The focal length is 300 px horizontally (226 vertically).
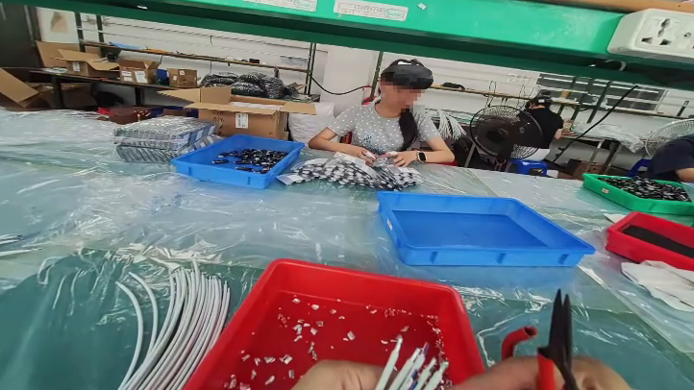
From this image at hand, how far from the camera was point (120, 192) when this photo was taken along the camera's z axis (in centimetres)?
57.7

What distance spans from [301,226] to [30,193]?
548mm

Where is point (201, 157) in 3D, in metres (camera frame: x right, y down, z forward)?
(-0.401, -0.138, 0.824)

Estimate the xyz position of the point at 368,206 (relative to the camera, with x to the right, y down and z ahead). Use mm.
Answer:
(51, 32, 728)

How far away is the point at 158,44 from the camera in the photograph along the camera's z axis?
9.106ft

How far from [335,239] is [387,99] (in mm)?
785

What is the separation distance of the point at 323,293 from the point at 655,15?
55.4 cm

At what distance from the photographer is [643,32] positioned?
0.244 meters

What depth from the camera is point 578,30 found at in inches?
10.47

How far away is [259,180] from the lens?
0.749m

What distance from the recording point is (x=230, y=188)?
0.751 m

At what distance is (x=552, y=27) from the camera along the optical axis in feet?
0.874

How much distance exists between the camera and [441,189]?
0.904 metres

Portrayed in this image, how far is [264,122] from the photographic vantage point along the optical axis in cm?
111.1

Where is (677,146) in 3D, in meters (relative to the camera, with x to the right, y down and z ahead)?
(1.611, -0.308, 1.379)

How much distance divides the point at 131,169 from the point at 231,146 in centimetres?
32.6
